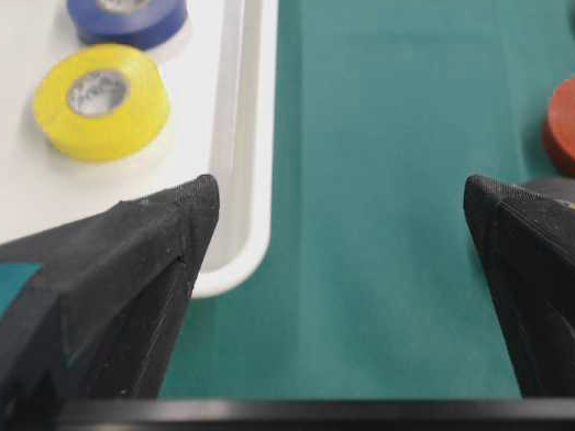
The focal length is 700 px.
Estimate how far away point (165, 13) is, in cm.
44.1
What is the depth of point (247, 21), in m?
0.46
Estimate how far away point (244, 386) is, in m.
0.34
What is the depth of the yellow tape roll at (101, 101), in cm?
39.6
